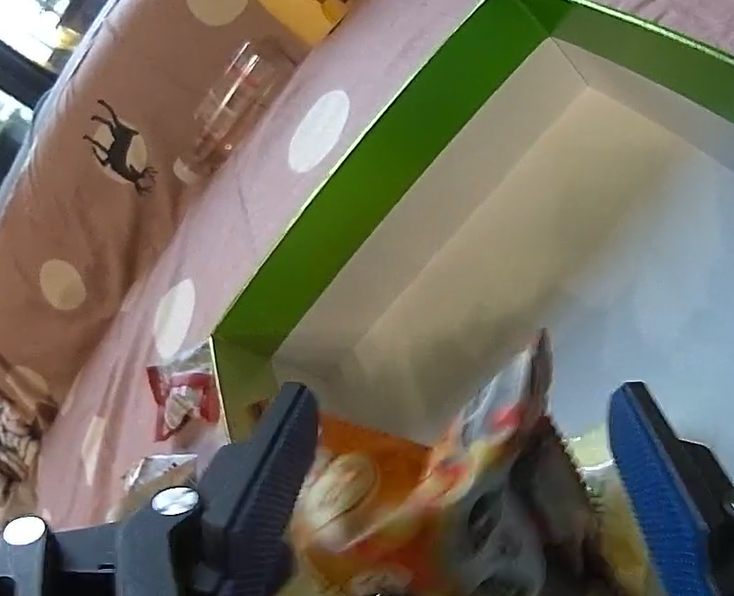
The shallow green-rimmed white cardboard box at <379, 208> is how far from the spot at <478, 213>?
a: 3 cm
b: 5 cm
Answer:
b
I want to know how far the spot at <576, 35> is from the camera.
a: 18 cm
b: 6 cm
c: 10 cm
Answer:
a
At what distance from the camera does the shallow green-rimmed white cardboard box at <379, 208> appear?
a: 23 cm
b: 36 cm
c: 57 cm
d: 88 cm
Answer:
a
distance camera the spot at <531, 273>
a: 22 cm
b: 40 cm
Answer:
a
From the camera's point of view, which is nearer: the spot at <550, 162> or the spot at <605, 278>?
a: the spot at <605, 278>
b: the spot at <550, 162>
Answer:
a
What's the distance to the spot at <287, 344> from the camera position?
a: 26 cm
b: 8 cm
c: 4 cm
d: 15 cm
Answer:
a
In this picture, how far from the camera is the spot at <348, 282>?
a: 13 cm
b: 25 cm
Answer:
b
